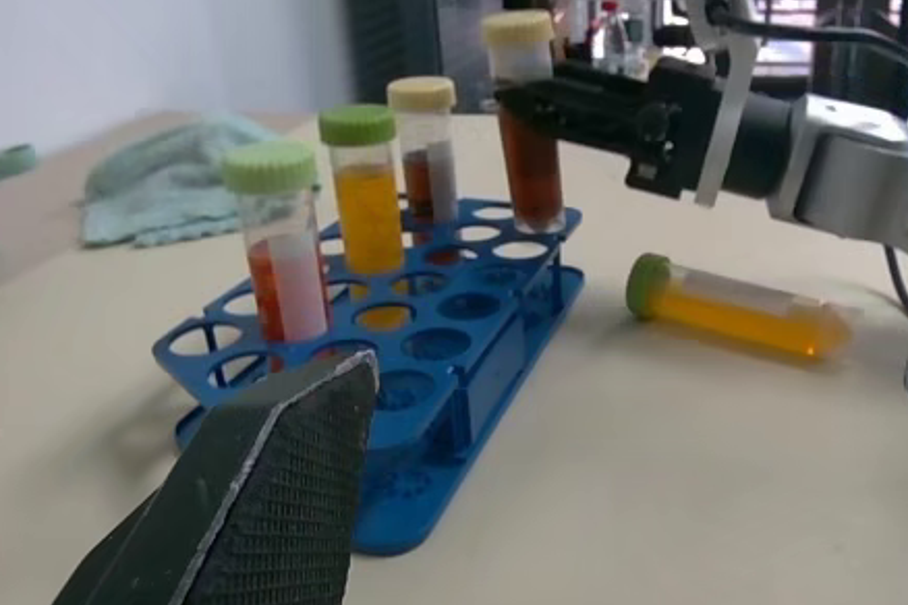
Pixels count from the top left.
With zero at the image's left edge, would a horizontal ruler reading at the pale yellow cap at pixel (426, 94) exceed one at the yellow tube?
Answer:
No
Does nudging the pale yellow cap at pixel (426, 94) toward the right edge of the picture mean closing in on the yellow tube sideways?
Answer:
Yes
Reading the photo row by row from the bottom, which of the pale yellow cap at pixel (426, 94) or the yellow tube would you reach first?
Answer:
The yellow tube
